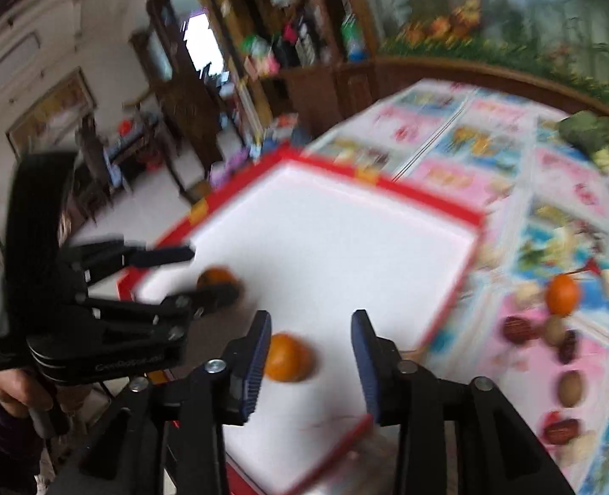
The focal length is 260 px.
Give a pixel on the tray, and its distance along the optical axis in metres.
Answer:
(435,204), 0.209 metres

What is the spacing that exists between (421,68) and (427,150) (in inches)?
43.35

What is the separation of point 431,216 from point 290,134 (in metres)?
1.649

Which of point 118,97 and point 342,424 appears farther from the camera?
point 118,97

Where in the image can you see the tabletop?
(567, 185)

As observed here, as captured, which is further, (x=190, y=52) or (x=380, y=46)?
(x=190, y=52)

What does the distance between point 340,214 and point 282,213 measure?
0.061 metres

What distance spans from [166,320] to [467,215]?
229 mm

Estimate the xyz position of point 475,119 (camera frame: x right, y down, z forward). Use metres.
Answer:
(0.302, -0.230, 0.350)

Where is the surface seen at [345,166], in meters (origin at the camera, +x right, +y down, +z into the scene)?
(0.043, -0.086, 0.265)

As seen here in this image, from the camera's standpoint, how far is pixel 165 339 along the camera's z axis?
101 mm

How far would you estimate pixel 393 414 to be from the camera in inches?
2.39

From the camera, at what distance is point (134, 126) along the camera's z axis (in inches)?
111.42

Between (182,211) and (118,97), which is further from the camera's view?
(118,97)

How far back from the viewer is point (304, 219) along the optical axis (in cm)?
25.7

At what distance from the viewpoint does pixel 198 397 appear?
0.061 m

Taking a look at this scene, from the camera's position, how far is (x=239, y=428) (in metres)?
0.139

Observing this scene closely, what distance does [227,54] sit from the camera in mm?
1656

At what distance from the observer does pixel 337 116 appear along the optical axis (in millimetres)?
1430
